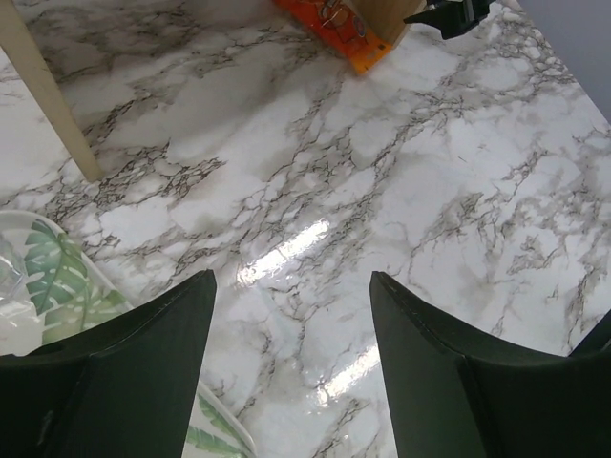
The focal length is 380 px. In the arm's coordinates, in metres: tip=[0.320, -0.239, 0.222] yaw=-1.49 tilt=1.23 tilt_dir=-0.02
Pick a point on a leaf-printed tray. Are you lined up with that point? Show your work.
Leaf-printed tray: pixel (73, 296)
Where the gripper would land if it went straight down: (238, 329)
Error right in the picture ≈ -0.136 m
Error up in the picture ≈ 0.021 m
Picture right, in the arm's axes = (cos(yaw), sin(yaw)) = (cos(-1.49), sin(-1.49)) = (0.081, -0.997)
Picture up, in the arm's axes = (-sin(yaw), cos(yaw)) = (0.997, 0.081)
Move = error right × picture right + error up × picture up = -0.136 × (0.081, -0.997) + 0.021 × (0.997, 0.081) = (0.010, 0.137) m
Goal = tip + move = (0.320, -0.239) + (0.010, 0.137) = (0.330, -0.102) m
Length of the move = √(0.010² + 0.137²) = 0.137 m
Lined up (within 0.02 m)? 0.137 ≥ 0.02, so no
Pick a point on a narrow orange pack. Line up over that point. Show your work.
Narrow orange pack: pixel (331, 19)
Where the gripper would land if it went straight down: (238, 329)
Error right in the picture ≈ 0.081 m
Error up in the picture ≈ 0.348 m
Picture right, in the arm's axes = (cos(yaw), sin(yaw)) = (cos(-1.49), sin(-1.49)) = (0.081, -0.997)
Picture up, in the arm's axes = (-sin(yaw), cos(yaw)) = (0.997, 0.081)
Move = error right × picture right + error up × picture up = 0.081 × (0.081, -0.997) + 0.348 × (0.997, 0.081) = (0.354, -0.053) m
Goal = tip + move = (0.320, -0.239) + (0.354, -0.053) = (0.674, -0.292) m
Length of the move = √(0.354² + (-0.053)²) = 0.358 m
Lined up already (within 0.02 m)? 0.358 ≥ 0.02, so no
